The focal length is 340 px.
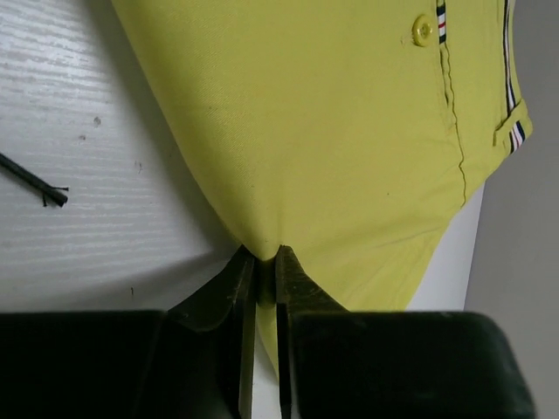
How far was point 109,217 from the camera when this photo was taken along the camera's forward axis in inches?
4.42

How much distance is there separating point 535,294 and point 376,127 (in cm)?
35.5

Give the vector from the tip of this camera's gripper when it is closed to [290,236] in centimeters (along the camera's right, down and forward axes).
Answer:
(1.0, -0.6, 0.9)

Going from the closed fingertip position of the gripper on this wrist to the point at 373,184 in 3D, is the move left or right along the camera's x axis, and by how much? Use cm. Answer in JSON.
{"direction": "right", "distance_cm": 5.9}

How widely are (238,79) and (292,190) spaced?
0.054 meters

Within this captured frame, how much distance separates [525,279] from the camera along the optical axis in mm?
410

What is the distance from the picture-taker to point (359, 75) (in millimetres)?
181

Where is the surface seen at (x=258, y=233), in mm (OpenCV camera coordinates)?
(-10, 8, 137)

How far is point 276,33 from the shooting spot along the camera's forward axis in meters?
0.138

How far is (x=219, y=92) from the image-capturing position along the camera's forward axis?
0.392 feet

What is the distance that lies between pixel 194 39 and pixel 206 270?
86 mm

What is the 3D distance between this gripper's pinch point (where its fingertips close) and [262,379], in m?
0.075

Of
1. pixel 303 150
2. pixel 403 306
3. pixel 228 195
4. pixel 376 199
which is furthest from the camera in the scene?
pixel 403 306

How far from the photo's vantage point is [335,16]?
161 millimetres

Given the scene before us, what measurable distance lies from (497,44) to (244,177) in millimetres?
313

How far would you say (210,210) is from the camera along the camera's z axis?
0.139 meters

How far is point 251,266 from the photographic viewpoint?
117mm

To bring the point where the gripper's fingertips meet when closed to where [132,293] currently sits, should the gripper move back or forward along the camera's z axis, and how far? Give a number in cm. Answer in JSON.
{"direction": "back", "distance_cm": 2.7}

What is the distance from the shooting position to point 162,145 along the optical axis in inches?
4.75

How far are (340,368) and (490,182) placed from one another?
0.475 metres

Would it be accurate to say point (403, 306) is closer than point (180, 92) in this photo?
No

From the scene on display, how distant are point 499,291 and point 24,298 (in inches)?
19.12

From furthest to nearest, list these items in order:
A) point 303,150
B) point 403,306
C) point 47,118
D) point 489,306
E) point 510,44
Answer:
point 489,306, point 510,44, point 403,306, point 303,150, point 47,118

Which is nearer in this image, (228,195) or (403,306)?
(228,195)

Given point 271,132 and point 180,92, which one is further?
point 271,132

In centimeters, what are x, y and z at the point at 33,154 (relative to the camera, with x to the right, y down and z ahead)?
(-7.0, -1.7, 9.5)

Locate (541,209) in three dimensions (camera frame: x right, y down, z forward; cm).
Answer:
(30.4, -0.5, 39.5)
